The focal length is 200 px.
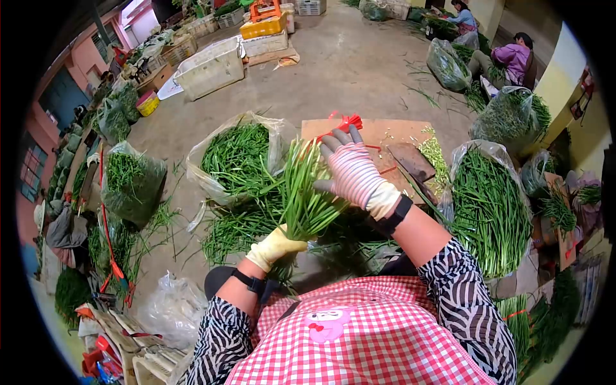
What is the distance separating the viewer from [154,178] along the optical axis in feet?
3.105

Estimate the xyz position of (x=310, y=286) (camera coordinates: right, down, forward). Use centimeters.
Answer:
(-3.3, 42.9, 85.5)

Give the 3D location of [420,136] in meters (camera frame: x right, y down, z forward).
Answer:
(0.454, -0.253, 0.758)

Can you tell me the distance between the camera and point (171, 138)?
1.269m

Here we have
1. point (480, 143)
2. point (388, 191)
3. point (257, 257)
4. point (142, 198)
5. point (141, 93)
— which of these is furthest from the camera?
point (141, 93)

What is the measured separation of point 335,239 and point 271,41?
197.7 centimetres

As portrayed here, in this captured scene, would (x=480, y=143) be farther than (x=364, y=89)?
No

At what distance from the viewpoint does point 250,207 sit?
901 millimetres

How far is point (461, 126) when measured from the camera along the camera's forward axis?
1231 mm

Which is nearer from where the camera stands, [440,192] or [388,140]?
[440,192]

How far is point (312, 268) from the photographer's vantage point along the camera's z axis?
0.885m

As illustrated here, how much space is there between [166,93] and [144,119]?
0.388 m

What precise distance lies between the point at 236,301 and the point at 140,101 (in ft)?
7.266

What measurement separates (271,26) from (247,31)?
24.3 cm

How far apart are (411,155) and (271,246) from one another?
60.7 cm

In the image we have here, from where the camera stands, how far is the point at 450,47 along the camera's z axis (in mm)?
1399

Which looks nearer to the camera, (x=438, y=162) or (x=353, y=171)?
(x=353, y=171)

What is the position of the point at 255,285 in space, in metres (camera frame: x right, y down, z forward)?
(-0.146, 0.216, 0.418)

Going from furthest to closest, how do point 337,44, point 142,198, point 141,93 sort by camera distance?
point 337,44 > point 141,93 > point 142,198

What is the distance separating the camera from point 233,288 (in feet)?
1.270

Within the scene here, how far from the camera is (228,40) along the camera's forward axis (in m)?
1.311

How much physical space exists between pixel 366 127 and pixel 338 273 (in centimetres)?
67.1

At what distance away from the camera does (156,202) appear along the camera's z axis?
994 millimetres
